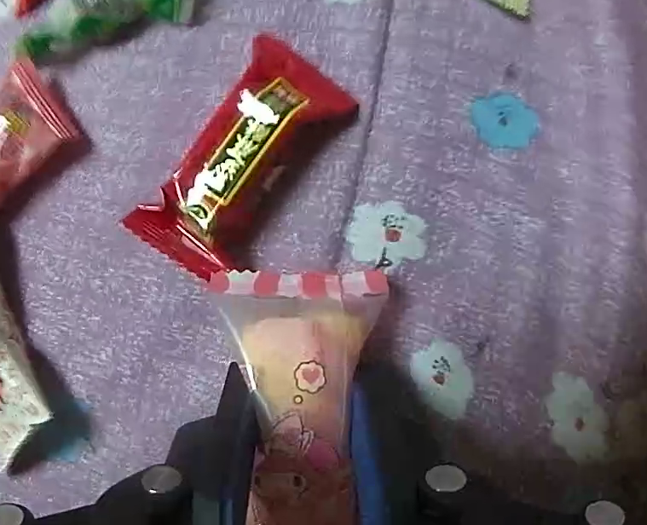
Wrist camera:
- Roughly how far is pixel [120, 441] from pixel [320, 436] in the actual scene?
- 2.7 inches
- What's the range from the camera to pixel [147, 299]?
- 5.8 inches
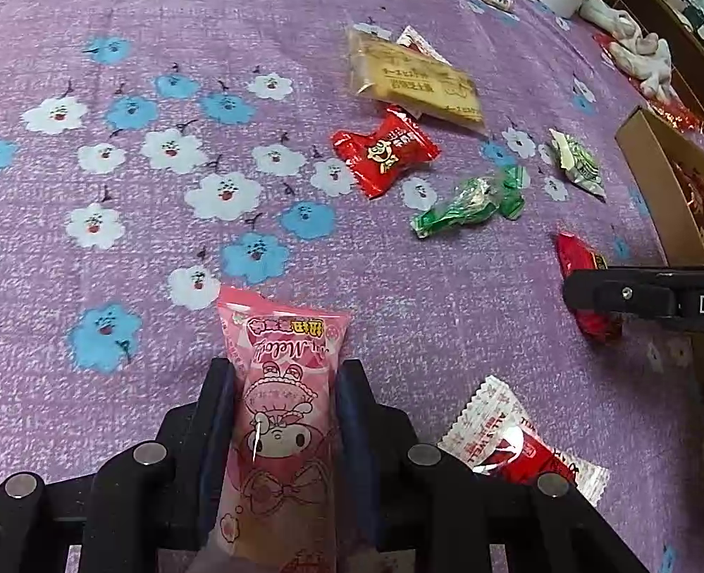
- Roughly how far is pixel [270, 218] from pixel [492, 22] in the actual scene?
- 11.4 inches
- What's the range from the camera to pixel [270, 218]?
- 6.1 inches
